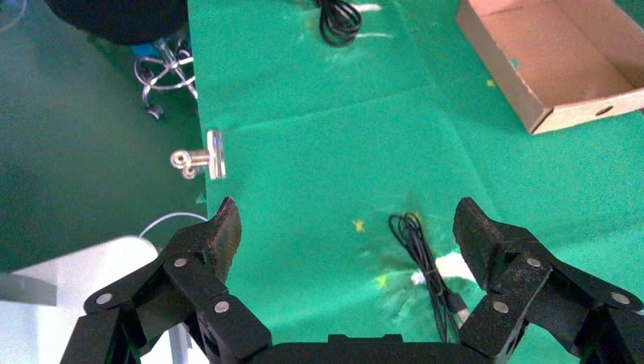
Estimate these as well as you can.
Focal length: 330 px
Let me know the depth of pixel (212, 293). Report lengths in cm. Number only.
8.6
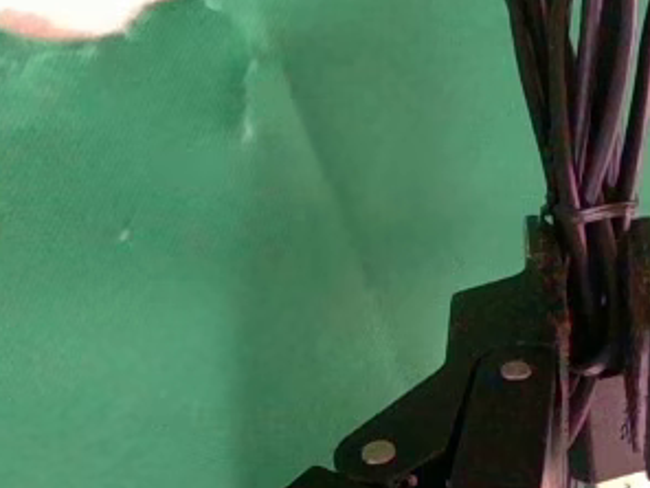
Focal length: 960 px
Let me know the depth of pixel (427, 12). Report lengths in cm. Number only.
30.0
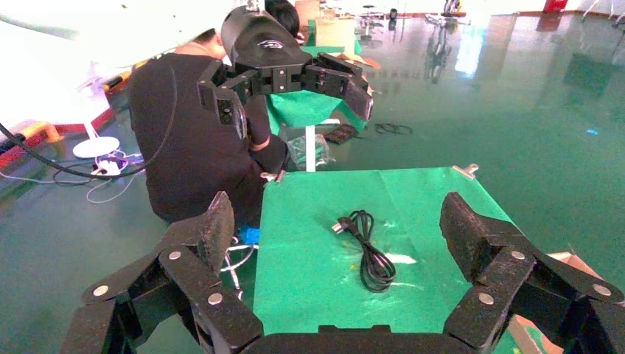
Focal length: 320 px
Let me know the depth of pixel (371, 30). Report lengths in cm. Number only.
546.3
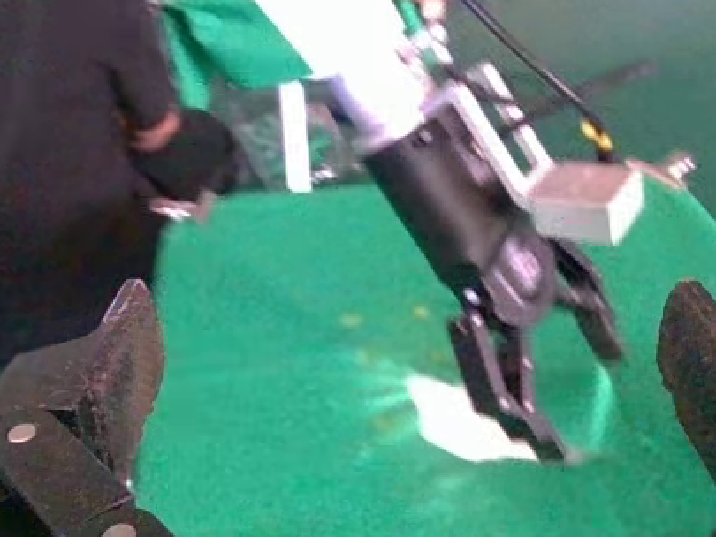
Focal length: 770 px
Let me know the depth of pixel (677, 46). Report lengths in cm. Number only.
286.5
